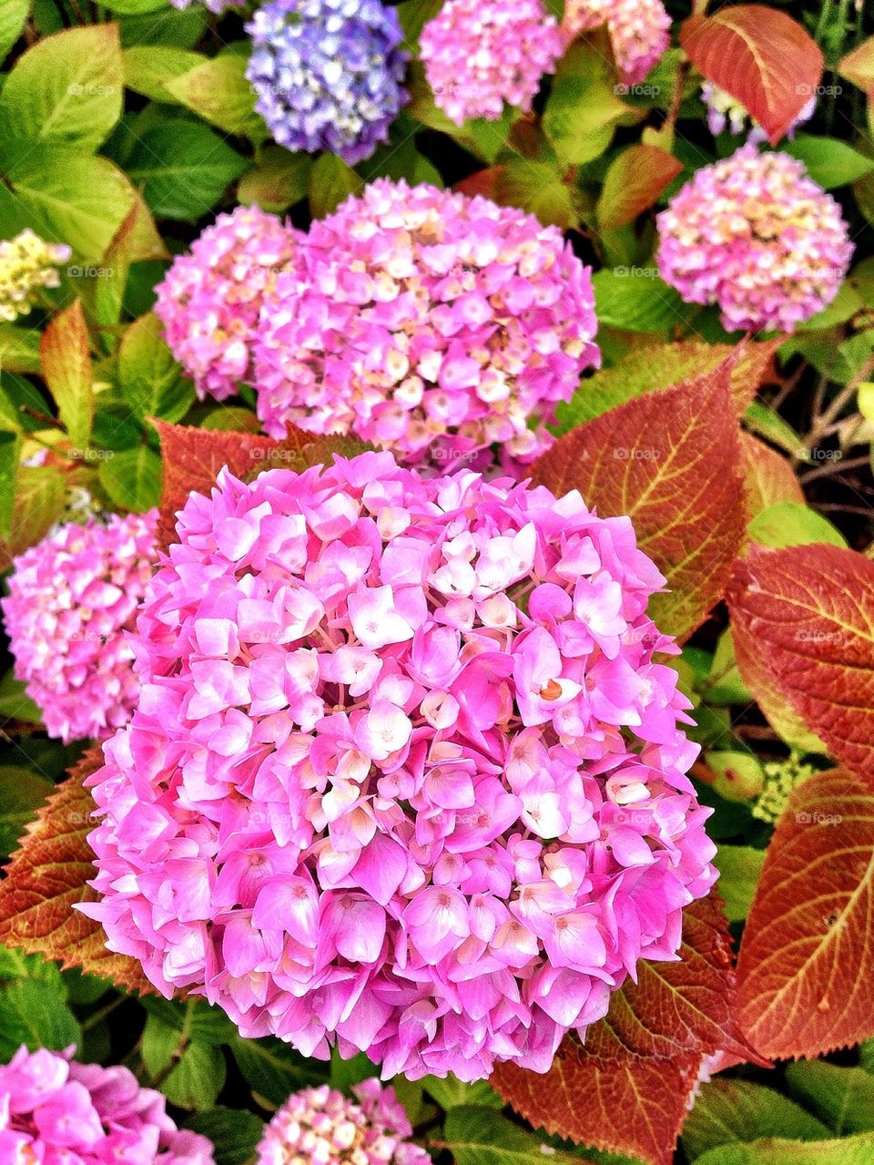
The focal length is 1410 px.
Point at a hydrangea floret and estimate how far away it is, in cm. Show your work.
Pixel: (401, 769)
Edge pixels: (289, 471), (504, 1057)
Size in pixels = √((504 - 289)² + (1057 - 471)²) = 624 px
Real size ≈ 17.0 cm
Distance from the camera = focal length · real size / size in pixels = 1410 · 17.0 / 624 = 38.4 cm
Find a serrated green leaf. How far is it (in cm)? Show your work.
Pixel: (183, 168)
Edge pixels: (127, 161), (239, 175)
Size in pixels = √((239 - 127)² + (175 - 161)²) = 113 px
Real size ≈ 5.7 cm
Distance from the camera = focal length · real size / size in pixels = 1410 · 5.7 / 113 = 71.1 cm
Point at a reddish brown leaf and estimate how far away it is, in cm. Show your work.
Pixel: (665, 485)
Edge pixels: (636, 399), (706, 613)
Size in pixels = √((706 - 636)² + (613 - 399)²) = 225 px
Real size ≈ 7.3 cm
Distance from the camera = focal length · real size / size in pixels = 1410 · 7.3 / 225 = 45.7 cm
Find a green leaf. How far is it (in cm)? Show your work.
Pixel: (70, 372)
Edge pixels: (63, 310), (79, 452)
Size in pixels = √((79 - 63)² + (452 - 310)²) = 143 px
Real size ≈ 5.8 cm
Distance from the camera = focal length · real size / size in pixels = 1410 · 5.8 / 143 = 57.2 cm
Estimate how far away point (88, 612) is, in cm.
58.3
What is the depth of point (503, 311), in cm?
53.1
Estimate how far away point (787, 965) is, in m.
0.477
